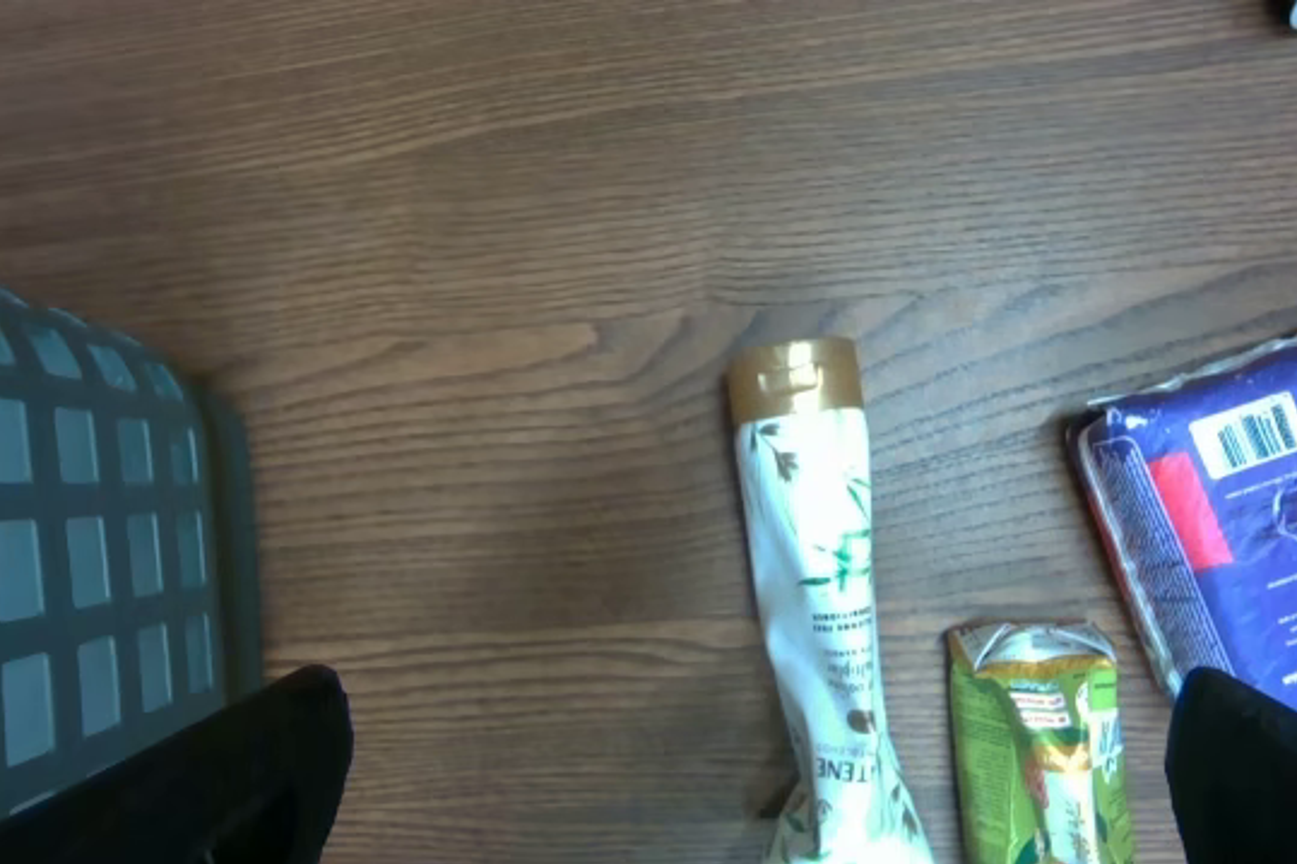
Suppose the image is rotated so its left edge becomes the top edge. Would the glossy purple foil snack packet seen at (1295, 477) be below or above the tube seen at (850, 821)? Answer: below
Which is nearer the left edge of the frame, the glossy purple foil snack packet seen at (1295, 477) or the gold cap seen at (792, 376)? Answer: the gold cap
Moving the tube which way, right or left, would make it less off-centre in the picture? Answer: left
